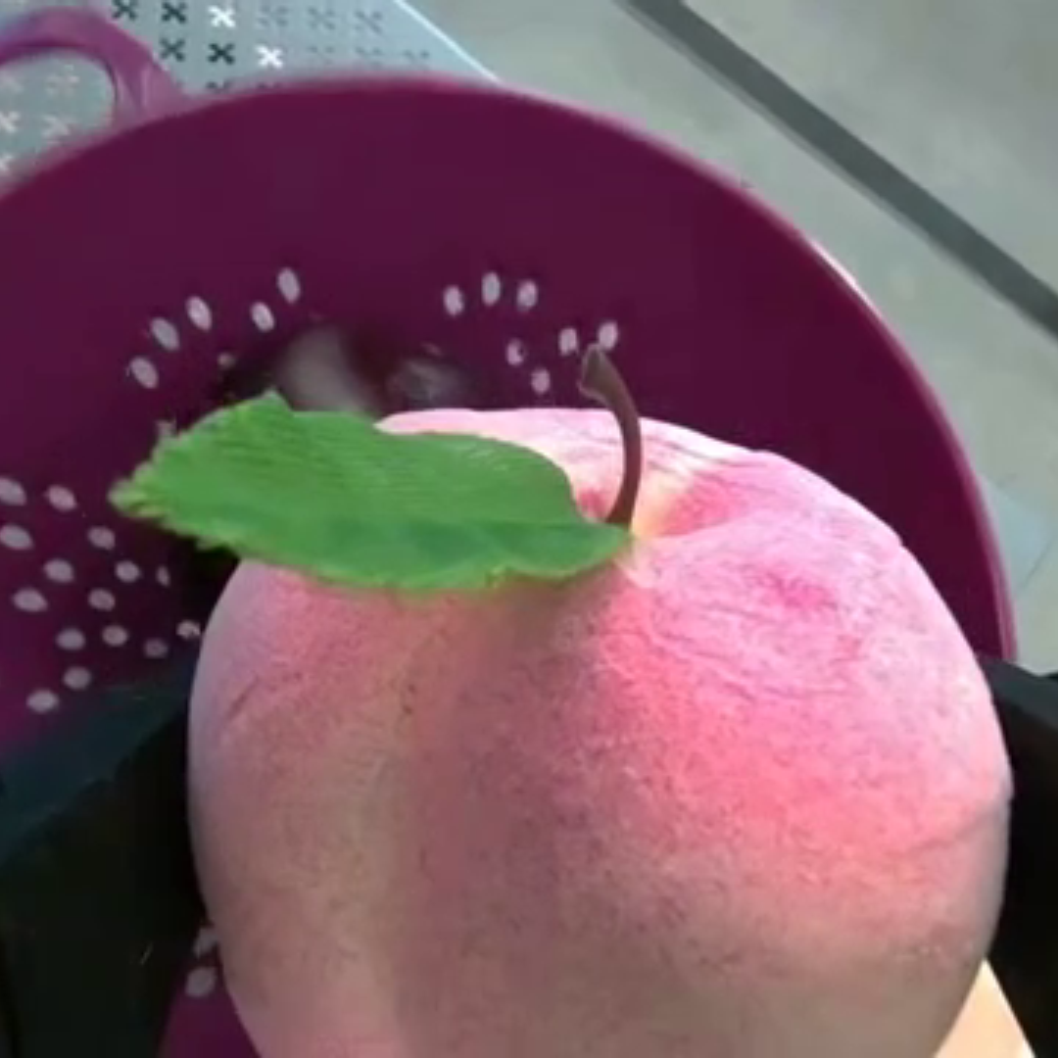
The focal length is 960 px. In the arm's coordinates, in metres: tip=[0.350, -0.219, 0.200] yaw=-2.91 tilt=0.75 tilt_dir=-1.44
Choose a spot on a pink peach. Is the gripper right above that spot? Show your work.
Pink peach: pixel (592, 768)
Going straight down, the gripper lands at: (594, 686)
Gap right in the image ≈ -0.006 m
Gap up in the image ≈ -0.014 m
Image right, in the arm's axes = (cos(yaw), sin(yaw)) = (cos(-2.91), sin(-2.91)) = (-0.973, -0.230)
Image up, in the arm's axes = (-sin(yaw), cos(yaw)) = (0.230, -0.973)
Move = gap right × image right + gap up × image up = -0.006 × (-0.973, -0.230) + (-0.014) × (0.230, -0.973) = (0.003, 0.015) m
Goal = tip + move = (0.350, -0.219) + (0.003, 0.015) = (0.353, -0.204) m
Length of the move = √(0.003² + 0.015²) = 0.015 m
Lined up (within 0.02 m)? 0.015 < 0.02, so yes
